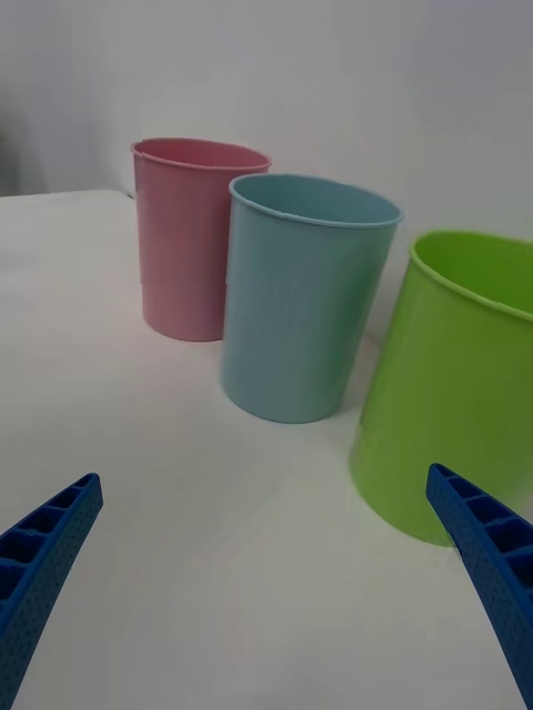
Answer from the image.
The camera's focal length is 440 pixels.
Depth estimate for the surface at column 462, row 415, please. Use cm.
Answer: 29.8 centimetres.
How far away from the viewer does the surface at column 381, row 189 sit, in cm?
Answer: 55.7 centimetres or so.
Distance to the surface at column 258, row 23 exceeds distance to the surface at column 195, row 412 by how much, in cm?
Answer: Just about 14.6 centimetres.
Would you say the surface at column 263, row 467 sits under 30 centimetres away from the camera? Write 1 for yes and 0 for no.
Answer: 0
Compare the depth of the surface at column 270, row 33 and the surface at column 471, row 440; which is closer to the camera?
Answer: The surface at column 471, row 440 is closer to the camera.
How far is the surface at column 270, row 33 located from the surface at column 462, row 415, in cm?
Answer: 59.6 centimetres or so.
